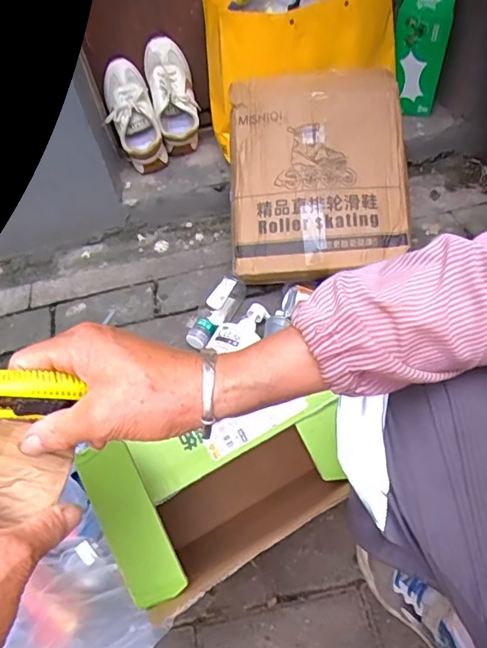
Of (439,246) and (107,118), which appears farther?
(107,118)

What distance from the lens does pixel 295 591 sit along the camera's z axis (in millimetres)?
707

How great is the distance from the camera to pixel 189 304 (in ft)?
3.516

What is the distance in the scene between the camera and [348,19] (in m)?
0.980

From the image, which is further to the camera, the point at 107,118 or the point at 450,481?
the point at 107,118

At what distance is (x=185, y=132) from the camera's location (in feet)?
3.811

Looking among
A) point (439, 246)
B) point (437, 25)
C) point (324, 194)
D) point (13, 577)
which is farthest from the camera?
point (437, 25)

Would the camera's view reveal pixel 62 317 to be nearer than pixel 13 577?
No

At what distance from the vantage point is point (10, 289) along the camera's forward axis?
1.169 m

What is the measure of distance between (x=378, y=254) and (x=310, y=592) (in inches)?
23.01

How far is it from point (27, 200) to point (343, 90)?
2.350 ft

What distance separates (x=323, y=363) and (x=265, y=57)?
906 millimetres

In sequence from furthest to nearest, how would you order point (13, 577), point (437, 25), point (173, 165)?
point (173, 165) → point (437, 25) → point (13, 577)

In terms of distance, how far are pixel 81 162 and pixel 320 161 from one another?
1.682ft

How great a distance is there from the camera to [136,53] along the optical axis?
1.214 metres

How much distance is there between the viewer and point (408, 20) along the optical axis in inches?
43.36

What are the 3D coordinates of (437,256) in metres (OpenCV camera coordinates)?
(0.121, -0.042, 0.320)

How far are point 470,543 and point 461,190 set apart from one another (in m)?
1.033

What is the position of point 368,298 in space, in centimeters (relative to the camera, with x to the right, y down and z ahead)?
(7.6, -1.6, 31.0)

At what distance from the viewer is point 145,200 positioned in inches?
45.76

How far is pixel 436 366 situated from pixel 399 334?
0.038 m

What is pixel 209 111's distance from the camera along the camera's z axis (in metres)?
1.193

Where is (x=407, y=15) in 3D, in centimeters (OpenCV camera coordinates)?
(34.8, -65.9, 109.2)
